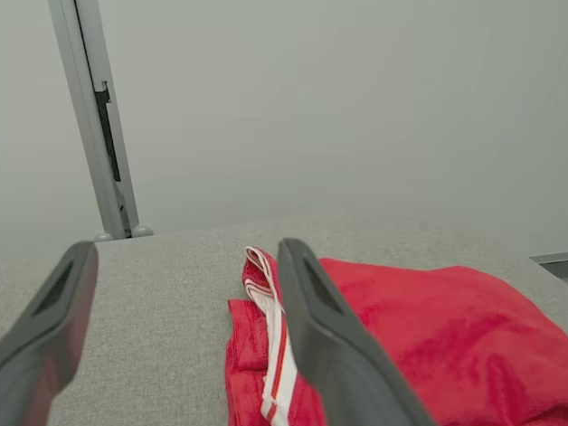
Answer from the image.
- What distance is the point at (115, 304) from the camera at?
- 35.2 cm
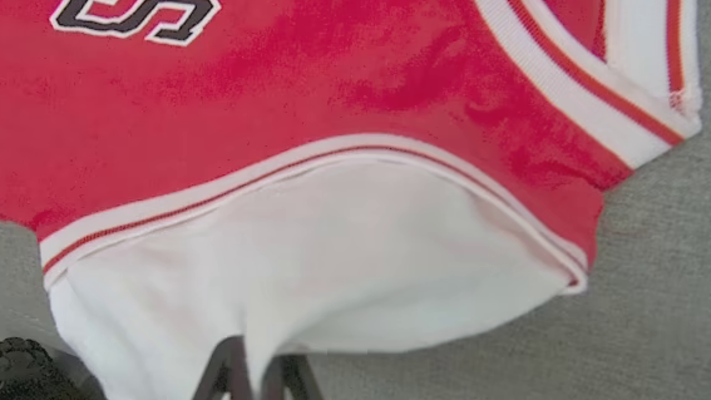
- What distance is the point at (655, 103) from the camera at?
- 21.1 cm
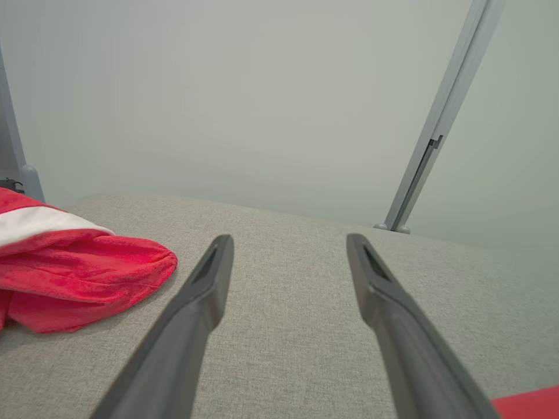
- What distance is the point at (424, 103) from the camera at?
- 64.0 cm
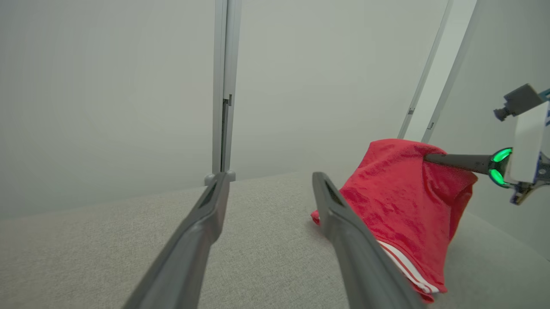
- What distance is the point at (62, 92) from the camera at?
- 42.9 cm
